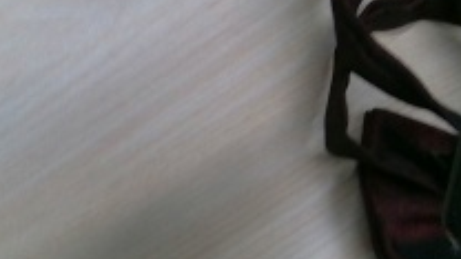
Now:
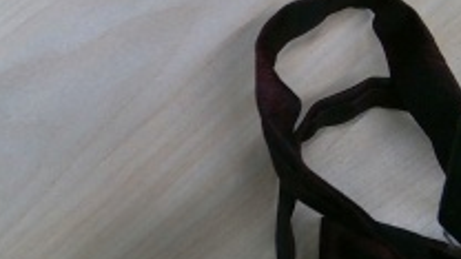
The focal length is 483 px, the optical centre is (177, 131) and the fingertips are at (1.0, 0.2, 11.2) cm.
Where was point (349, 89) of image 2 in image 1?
out of view
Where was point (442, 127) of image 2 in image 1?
out of view
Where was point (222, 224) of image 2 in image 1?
[273, 106]
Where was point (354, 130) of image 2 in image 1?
[403, 37]
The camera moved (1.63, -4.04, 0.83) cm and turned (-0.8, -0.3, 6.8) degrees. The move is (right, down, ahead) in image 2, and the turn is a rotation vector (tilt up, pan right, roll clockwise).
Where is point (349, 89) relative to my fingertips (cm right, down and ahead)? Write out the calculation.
In image 1: out of view, so can't triangulate
Depth ≈ 14.4 cm
Right of the camera = (x − centre x) × depth ÷ focal length = (349 − 177) × 14.4 ÷ 483 = 5.1 cm
Down from the camera = (y − centre y) × depth ÷ focal length = (89 − 131) × 14.4 ÷ 483 = -1.3 cm
Offset = (right, down, depth) − fingertips = (5.1, -1.3, 14.4) − (1.0, 0.2, 11.2) = (4.1, -1.5, 3.2) cm
Between the fingers? no
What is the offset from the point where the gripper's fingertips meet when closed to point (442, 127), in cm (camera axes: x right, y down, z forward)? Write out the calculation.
In image 1: out of view, so can't triangulate
Depth ≈ 13.0 cm
Right of the camera = (x − centre x) × depth ÷ focal length = (442 − 177) × 13.0 ÷ 483 = 7.1 cm
Down from the camera = (y − centre y) × depth ÷ focal length = (127 − 131) × 13.0 ÷ 483 = -0.1 cm
Offset = (right, down, depth) − fingertips = (7.1, -0.1, 13.0) − (1.0, 0.2, 11.2) = (6.1, -0.3, 1.8) cm
Between the fingers? no
